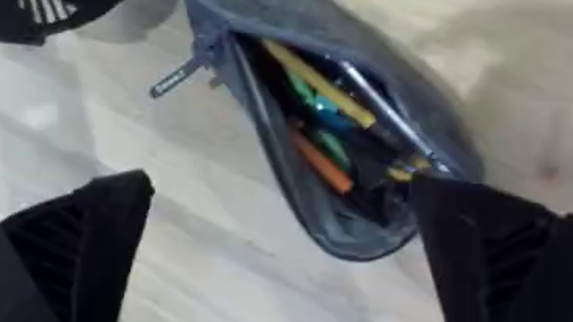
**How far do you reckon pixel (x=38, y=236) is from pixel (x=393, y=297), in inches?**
Roughly 12.7 inches.

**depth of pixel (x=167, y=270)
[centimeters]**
It's about 47.9 centimeters away.

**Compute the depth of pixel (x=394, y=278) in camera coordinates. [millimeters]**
Close to 422 millimeters.

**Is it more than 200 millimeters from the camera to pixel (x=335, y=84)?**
Yep.

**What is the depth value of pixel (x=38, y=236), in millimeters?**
Pixel (x=38, y=236) sits about 147 millimeters away.

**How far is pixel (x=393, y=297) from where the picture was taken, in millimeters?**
425 millimeters, roughly.

